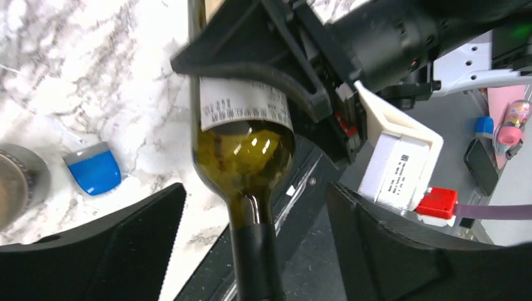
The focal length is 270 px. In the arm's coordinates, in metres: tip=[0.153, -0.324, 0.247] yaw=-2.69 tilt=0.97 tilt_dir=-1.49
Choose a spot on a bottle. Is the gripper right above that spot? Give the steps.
Bottle: pixel (243, 133)
Spot straight below the gripper: (253, 187)
Gap right in the picture ≈ -0.004 m
Gap up in the picture ≈ 0.031 m
Picture right, in the arm's axes = (cos(yaw), sin(yaw)) = (cos(-2.69), sin(-2.69)) = (-0.900, -0.436)
Picture up, in the arm's axes = (-sin(yaw), cos(yaw)) = (0.436, -0.900)
Move = gap right × picture right + gap up × picture up = -0.004 × (-0.900, -0.436) + 0.031 × (0.436, -0.900) = (0.017, -0.026) m
Goal = tip + move = (0.153, -0.324) + (0.017, -0.026) = (0.170, -0.350) m
Length of the move = √(0.017² + (-0.026)²) = 0.031 m
Lined up (within 0.02 m)? 0.031 ≥ 0.02, so no
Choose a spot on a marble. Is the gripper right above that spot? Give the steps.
Marble: pixel (93, 90)
Spot straight below the gripper: (253, 187)
Gap right in the picture ≈ -0.094 m
Gap up in the picture ≈ 0.092 m
Picture right, in the arm's axes = (cos(yaw), sin(yaw)) = (cos(-2.69), sin(-2.69)) = (-0.900, -0.436)
Picture up, in the arm's axes = (-sin(yaw), cos(yaw)) = (0.436, -0.900)
Move = gap right × picture right + gap up × picture up = -0.094 × (-0.900, -0.436) + 0.092 × (0.436, -0.900) = (0.125, -0.042) m
Goal = tip + move = (0.153, -0.324) + (0.125, -0.042) = (0.278, -0.366) m
Length of the move = √(0.125² + (-0.042)²) = 0.132 m
Lined up (within 0.02 m)? 0.132 ≥ 0.02, so no
